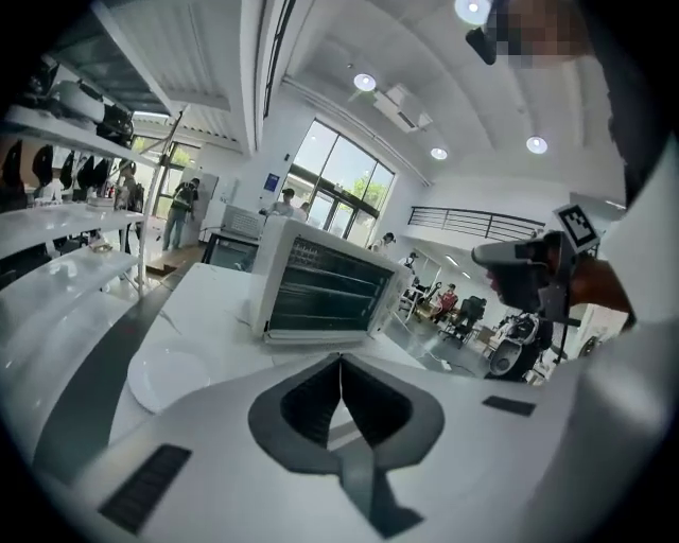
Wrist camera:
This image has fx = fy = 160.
**Verify: the spot at (309,303) has smaller depth from the camera than the spot at (249,345).**
no

**Measure the straight-line distance from the spot at (383,288) to the spot at (427,187). Tell me briefly.**
About 7.12 m, straight-line.

**How much distance separates the camera from the spot at (467,273)? Tell me briefly.**
5.02 m from the camera.

